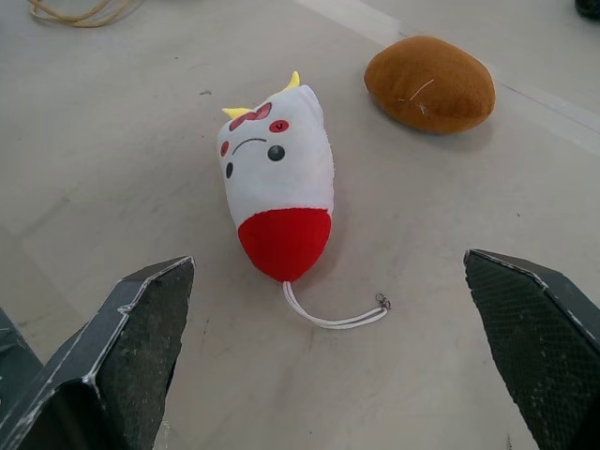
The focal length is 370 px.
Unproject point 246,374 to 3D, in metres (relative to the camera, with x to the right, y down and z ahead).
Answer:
(-0.022, 0.068, 0.167)

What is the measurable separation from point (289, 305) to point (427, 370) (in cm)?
7.2

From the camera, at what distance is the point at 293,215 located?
0.570 feet

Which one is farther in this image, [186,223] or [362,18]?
[362,18]

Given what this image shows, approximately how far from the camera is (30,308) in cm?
17.7

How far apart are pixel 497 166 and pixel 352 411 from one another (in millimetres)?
198

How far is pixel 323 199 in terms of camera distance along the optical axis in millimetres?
181

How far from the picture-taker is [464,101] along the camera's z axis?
24.2cm

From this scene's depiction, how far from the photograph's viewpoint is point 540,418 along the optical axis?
72 mm

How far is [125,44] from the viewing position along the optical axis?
0.306 meters

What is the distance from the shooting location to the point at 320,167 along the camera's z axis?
0.603ft

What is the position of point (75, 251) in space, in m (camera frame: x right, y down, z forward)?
(-0.117, 0.014, 0.196)

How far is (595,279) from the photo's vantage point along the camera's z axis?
0.211 m

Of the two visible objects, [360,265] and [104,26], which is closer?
[360,265]

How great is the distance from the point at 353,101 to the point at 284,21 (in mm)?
132

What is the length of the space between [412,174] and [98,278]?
199 mm

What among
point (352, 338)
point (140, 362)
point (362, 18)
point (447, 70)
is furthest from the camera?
point (362, 18)

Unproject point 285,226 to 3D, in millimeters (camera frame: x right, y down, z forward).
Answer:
(-5, 1, 173)

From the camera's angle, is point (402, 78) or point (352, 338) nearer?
point (352, 338)

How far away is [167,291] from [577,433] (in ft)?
0.273

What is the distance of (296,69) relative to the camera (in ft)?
1.006

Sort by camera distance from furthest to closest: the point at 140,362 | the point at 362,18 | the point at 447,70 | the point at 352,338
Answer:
1. the point at 362,18
2. the point at 447,70
3. the point at 352,338
4. the point at 140,362

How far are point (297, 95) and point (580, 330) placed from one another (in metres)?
0.172
